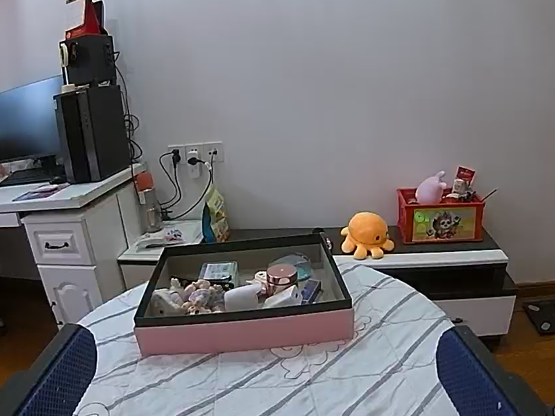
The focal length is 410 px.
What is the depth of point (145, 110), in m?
1.726
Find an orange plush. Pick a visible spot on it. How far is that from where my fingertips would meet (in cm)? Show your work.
Where the fingertips would meet: at (267, 326), depth ≈ 12.9 cm
Orange plush: at (364, 233), depth ≈ 142.5 cm
Ahead = object depth − fingertip depth = 142.5 − 12.9 = 129.6 cm
Right of the fingertips ≈ 35.9 cm
Down from the fingertips ≈ 3.4 cm
Distance = √(ahead² + right² + down²) = √(129.6² + 35.9² + 3.4²) = 134.5 cm
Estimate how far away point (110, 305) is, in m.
0.630
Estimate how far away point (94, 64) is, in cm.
144.6
